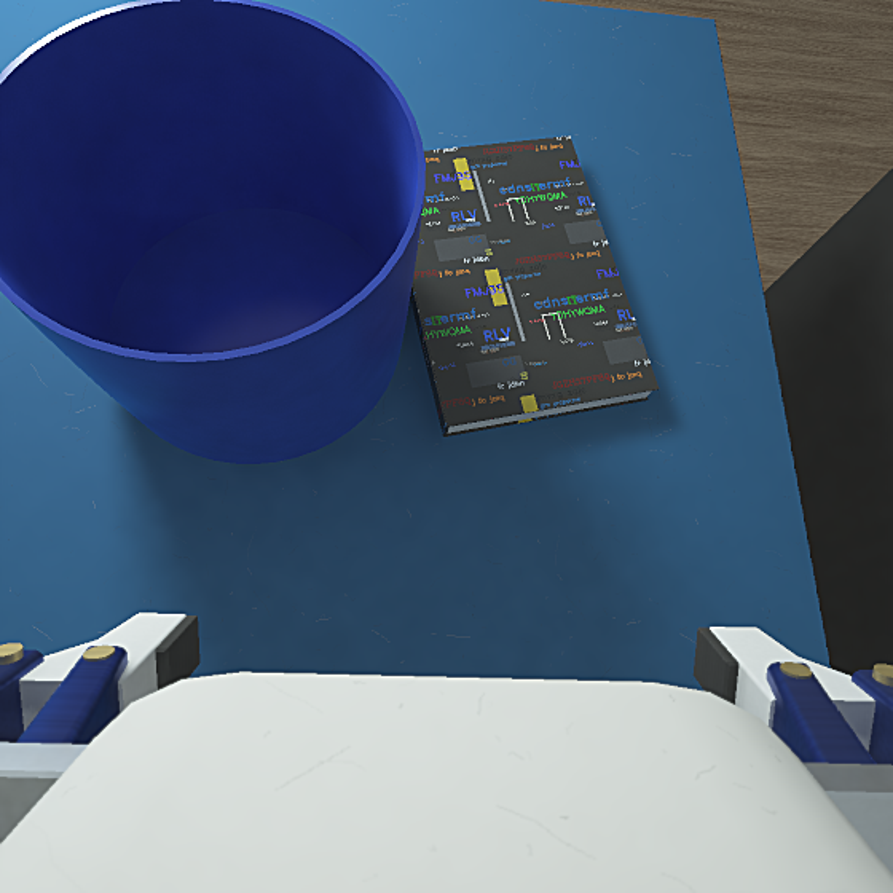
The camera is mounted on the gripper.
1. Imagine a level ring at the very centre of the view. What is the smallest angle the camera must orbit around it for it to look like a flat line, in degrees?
70
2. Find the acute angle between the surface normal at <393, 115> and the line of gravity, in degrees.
89
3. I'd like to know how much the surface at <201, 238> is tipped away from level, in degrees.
0
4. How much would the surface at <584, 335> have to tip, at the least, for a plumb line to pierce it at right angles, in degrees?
0
